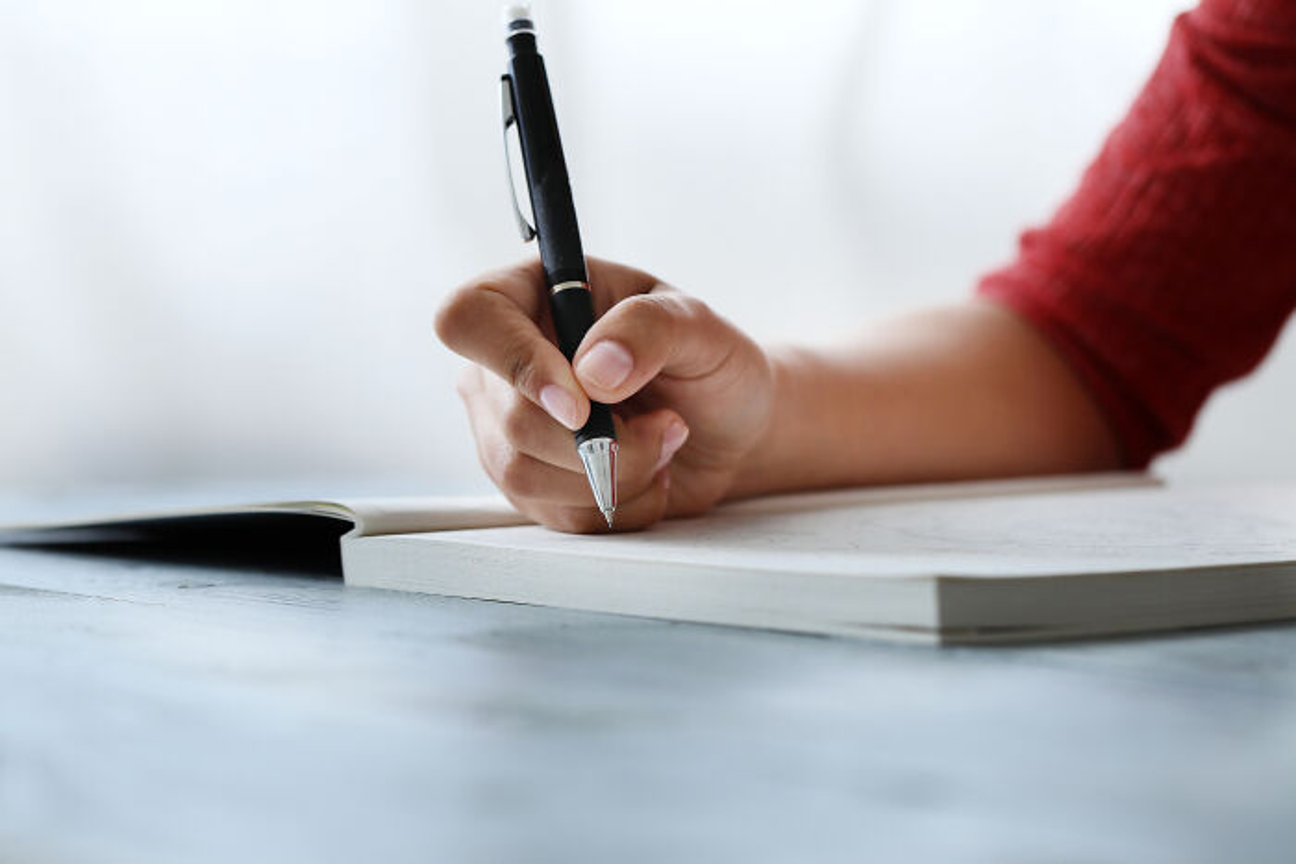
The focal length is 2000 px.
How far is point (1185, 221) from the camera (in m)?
0.73
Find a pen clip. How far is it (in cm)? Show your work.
Pixel: (508, 158)
Edges: (502, 76), (524, 241)
Span in pixels = √((524 - 502)² + (241 - 76)²) = 166 px
Real span ≈ 4.4 cm
Depth = focal length · real span / span in pixels = 2000 · 4.4 / 166 = 53.0 cm
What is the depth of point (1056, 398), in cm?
73.5
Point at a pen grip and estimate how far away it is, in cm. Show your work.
Pixel: (569, 343)
Edges: (567, 289), (598, 437)
Span in pixels = √((598 - 567)² + (437 - 289)²) = 151 px
Real span ≈ 3.9 cm
Depth = focal length · real span / span in pixels = 2000 · 3.9 / 151 = 51.7 cm
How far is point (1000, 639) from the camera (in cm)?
41.1
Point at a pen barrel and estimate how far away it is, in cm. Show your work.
Pixel: (545, 167)
Edges: (521, 37), (567, 280)
Span in pixels = √((567 - 521)² + (280 - 37)²) = 247 px
Real span ≈ 6.4 cm
Depth = focal length · real span / span in pixels = 2000 · 6.4 / 247 = 51.8 cm
